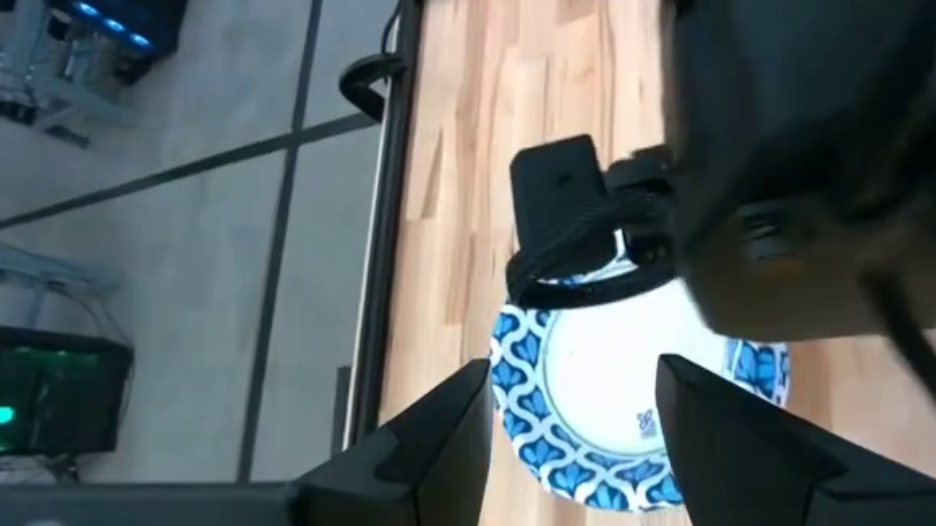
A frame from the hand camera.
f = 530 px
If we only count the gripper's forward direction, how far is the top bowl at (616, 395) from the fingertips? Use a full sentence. Looking down the gripper's axis, the fingertips are behind the top bowl at (616, 395) by 23 cm.
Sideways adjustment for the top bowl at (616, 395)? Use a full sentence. The arm's lateral step to align the jaws with the top bowl at (616, 395) is 6 cm to the right.
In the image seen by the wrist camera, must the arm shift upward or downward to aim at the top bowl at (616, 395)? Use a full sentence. From the wrist cam's viewpoint, getting the tool on the top bowl at (616, 395) means going down.
